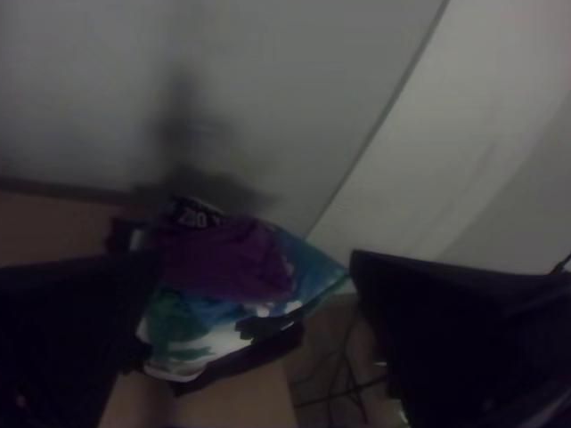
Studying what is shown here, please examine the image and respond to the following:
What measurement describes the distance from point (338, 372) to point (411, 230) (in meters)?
0.825

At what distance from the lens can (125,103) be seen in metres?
0.553

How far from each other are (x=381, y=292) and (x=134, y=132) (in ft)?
2.210

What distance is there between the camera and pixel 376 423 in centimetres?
134.3

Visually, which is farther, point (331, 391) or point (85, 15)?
point (331, 391)

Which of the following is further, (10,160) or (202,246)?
(10,160)

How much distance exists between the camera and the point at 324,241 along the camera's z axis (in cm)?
117.2

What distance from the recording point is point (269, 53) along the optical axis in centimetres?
55.6

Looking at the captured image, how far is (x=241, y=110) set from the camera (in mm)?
647

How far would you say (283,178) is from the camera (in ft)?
2.789

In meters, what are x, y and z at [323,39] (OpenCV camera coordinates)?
(0.086, -0.356, 0.555)

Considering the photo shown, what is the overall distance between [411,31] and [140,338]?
2.650 feet

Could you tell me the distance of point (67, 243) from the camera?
494mm

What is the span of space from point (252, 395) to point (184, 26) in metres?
0.677

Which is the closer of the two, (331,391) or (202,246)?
(202,246)

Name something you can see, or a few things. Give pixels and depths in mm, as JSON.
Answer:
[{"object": "purple cloth", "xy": [222, 262], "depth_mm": 393}]

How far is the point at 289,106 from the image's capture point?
2.198 feet

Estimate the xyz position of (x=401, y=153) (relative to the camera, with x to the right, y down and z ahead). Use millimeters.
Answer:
(359, -178, 883)
